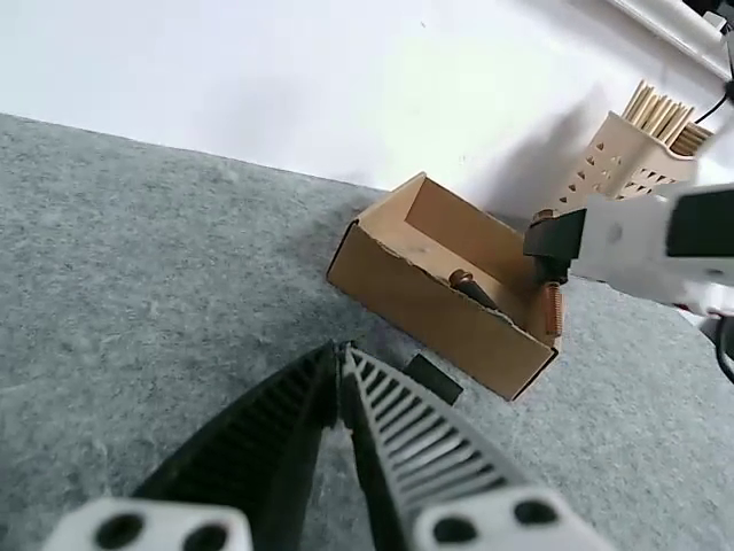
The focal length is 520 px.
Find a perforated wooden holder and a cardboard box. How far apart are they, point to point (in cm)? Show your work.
Perforated wooden holder: pixel (625, 161), depth ≈ 48.2 cm
Cardboard box: pixel (452, 230), depth ≈ 46.3 cm
Gap across the image ≈ 17.5 cm
Depth gap = 48.2 - 46.3 = 1.9 cm
Total distance = √(gap across the image² + depth gap²) = √(17.5² + 1.9²) = 17.6 cm
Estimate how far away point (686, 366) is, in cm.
48.9
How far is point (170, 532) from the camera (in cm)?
7.0
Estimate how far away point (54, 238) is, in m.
0.278
